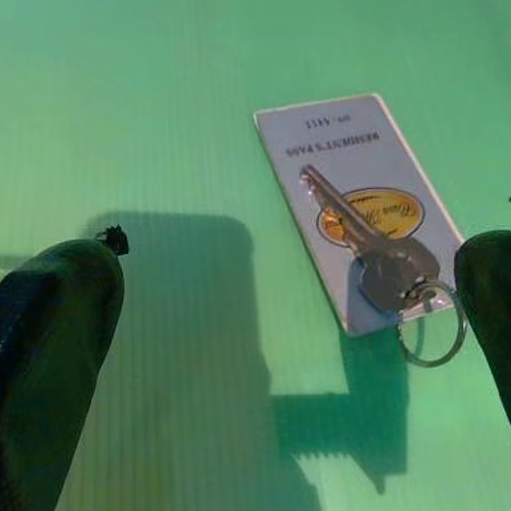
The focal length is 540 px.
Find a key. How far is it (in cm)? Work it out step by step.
Pixel: (396, 264)
Edges: (309, 185), (421, 298)
Size in the image = √((421 − 309)² + (298 − 185)²) = 159 px
Real size ≈ 4.9 cm
Distance = focal length × real size ÷ size in the image = 540 × 4.9 ÷ 159 = 16.6 cm
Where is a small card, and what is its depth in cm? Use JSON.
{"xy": [348, 138], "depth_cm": 19.0}
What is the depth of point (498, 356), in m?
0.089
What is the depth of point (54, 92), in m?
0.180
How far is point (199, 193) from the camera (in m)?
0.171
